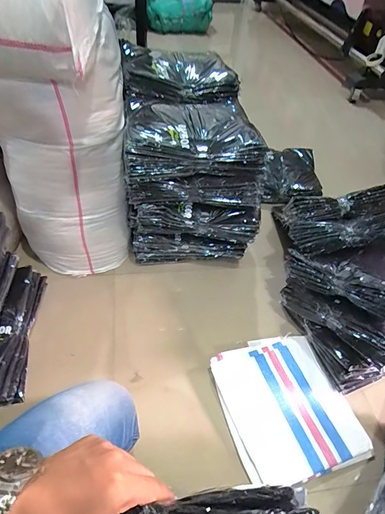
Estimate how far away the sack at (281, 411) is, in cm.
79.7
